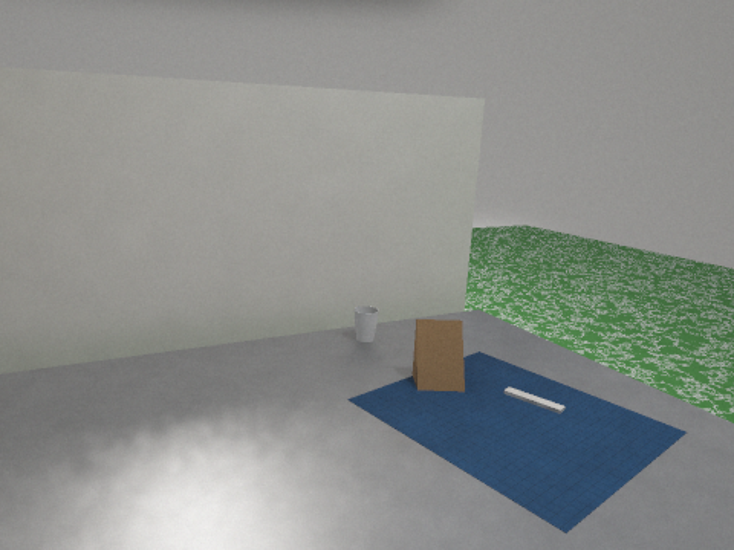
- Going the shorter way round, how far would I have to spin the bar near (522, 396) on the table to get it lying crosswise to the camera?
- 39 deg
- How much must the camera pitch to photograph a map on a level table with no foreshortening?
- 76 deg
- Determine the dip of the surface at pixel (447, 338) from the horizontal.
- 60 deg
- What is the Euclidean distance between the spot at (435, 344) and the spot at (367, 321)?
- 206 mm
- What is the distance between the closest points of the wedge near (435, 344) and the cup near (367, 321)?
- 165 mm
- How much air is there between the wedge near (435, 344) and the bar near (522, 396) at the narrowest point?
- 68 mm
